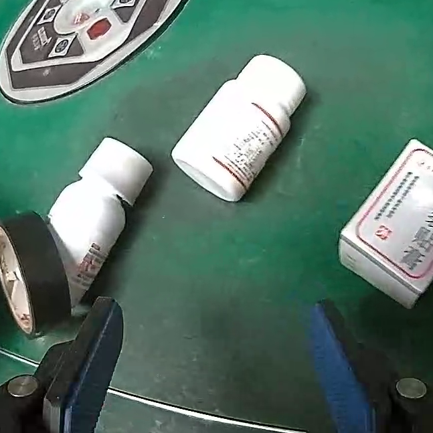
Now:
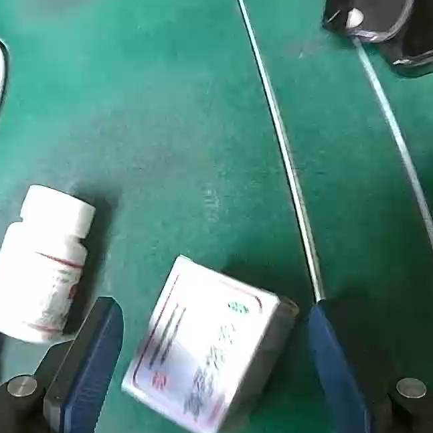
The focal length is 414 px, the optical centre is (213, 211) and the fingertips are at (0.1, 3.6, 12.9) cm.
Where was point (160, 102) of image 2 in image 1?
[361, 36]
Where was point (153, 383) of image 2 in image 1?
[376, 234]
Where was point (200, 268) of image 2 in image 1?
[430, 151]
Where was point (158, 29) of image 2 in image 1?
out of view
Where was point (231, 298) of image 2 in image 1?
out of view
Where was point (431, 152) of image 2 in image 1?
out of view
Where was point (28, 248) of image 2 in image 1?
[246, 100]
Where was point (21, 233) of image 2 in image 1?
[236, 88]
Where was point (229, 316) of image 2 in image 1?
out of view
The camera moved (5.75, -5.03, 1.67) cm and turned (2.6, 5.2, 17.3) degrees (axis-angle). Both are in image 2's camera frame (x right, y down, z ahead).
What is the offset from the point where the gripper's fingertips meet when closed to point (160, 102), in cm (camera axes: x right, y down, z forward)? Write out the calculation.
Match in image 1: (361, 36)
Lens distortion: too large to triangulate
Depth ≈ 18.8 cm
Right of the camera ≈ -2.5 cm
Down from the camera ≈ -5.1 cm
Offset = (right, down, depth) - fingertips = (-2.5, -5.1, 18.8) - (0.1, 3.6, 12.9) = (-2.6, -8.7, 5.9) cm
Would the fingertips close on that exact spot? no
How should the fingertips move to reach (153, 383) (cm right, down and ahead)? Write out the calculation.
Match in image 1: (376, 234)
Lens distortion: too large to triangulate
Depth ≈ 11.0 cm
Right of the camera ≈ -1.7 cm
Down from the camera ≈ 4.9 cm
Offset = (right, down, depth) - fingertips = (-1.7, 4.9, 11.0) - (0.1, 3.6, 12.9) = (-1.8, 1.3, -1.9) cm
Would the fingertips close on that exact spot? yes
